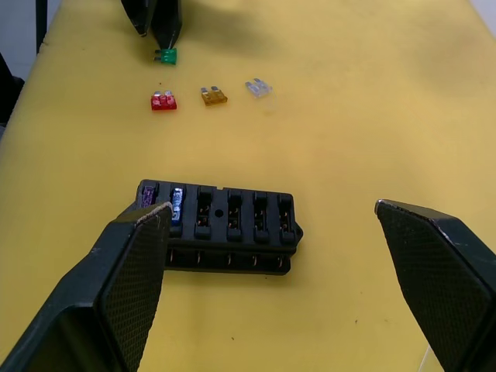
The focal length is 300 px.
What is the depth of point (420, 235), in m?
0.08
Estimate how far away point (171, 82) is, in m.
0.24
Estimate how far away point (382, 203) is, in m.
0.10
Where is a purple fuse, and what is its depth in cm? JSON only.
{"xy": [149, 194], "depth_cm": 16.8}
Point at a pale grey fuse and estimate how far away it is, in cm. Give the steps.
Position in the image: (257, 87)
Endpoints: (252, 81), (266, 95)
Size in the image = √((266 − 252)² + (95 − 81)²) = 20 px
True size ≈ 1.7 cm
Depth = focal length × true size / size in the image = 300 × 1.7 / 20 = 25.5 cm
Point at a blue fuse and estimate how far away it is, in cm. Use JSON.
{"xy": [177, 198], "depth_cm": 16.6}
